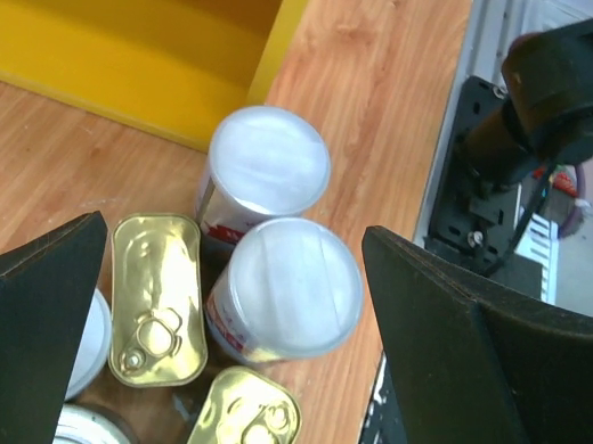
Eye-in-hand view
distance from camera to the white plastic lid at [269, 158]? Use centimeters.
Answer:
23.3 centimeters
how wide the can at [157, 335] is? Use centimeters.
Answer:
5.0 centimeters
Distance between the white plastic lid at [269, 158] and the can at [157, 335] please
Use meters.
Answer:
0.117 meters
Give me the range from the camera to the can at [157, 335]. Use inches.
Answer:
9.8 inches
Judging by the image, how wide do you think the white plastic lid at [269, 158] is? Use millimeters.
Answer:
64 millimeters
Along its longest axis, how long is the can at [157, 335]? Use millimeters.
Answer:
99 millimeters
